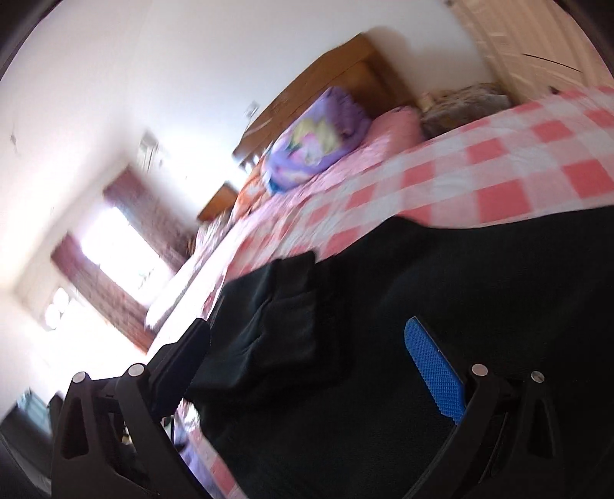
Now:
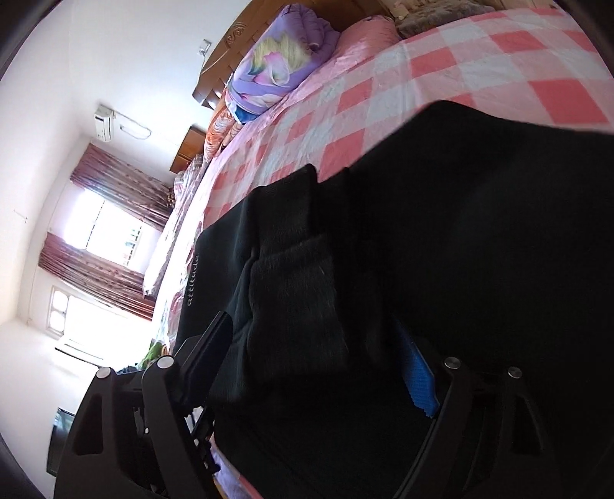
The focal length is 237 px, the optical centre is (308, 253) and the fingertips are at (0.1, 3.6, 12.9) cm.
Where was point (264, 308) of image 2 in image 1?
[269, 329]
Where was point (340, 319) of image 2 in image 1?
[313, 332]
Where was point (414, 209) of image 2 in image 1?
[369, 281]
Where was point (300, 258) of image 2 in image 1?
[297, 303]
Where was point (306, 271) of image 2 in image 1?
[299, 310]
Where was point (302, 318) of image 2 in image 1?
[292, 331]
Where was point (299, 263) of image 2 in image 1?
[295, 306]
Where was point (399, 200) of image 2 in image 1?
[363, 276]
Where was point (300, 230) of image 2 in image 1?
[300, 287]
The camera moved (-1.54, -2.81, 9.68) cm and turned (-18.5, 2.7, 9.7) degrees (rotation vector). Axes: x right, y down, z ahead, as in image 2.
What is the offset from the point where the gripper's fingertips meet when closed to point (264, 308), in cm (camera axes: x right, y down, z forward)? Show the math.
Same point in image 1: (269, 329)
Lens distortion: small
Corrected for the turn = (269, 329) rotated by (18.5, -2.7, -9.7) degrees = (266, 257)
Shift in y = 257 − 308 = -51 px
Pixels from centre = 257 − 253 = 4 px
Depth = (focal length × move down − pixels from centre × move ahead) ÷ shift = (237 × (-2.81) − 4 × 9.68) ÷ (-51) = (-665.97 − 38.72) ÷ (-51) = -704.69 ÷ (-51) = 13.8 cm
Right of the camera ≈ -2.7 cm
Down from the camera ≈ 3.3 cm
Offset = (right, down, depth) − fingertips = (-2.7, 3.3, 13.8) − (0.1, 3.6, 12.9) = (-2.8, -0.3, 0.9) cm
Between the fingers? maybe
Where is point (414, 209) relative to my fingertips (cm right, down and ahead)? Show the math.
Same point in image 1: (369, 281)
Lens distortion: too large to triangulate
Depth ≈ 12.9 cm
Right of the camera ≈ 6.3 cm
Down from the camera ≈ -2.6 cm
Offset = (right, down, depth) − fingertips = (6.3, -2.6, 12.9) − (0.1, 3.6, 12.9) = (6.2, -6.2, 0.0) cm
Between the fingers? no
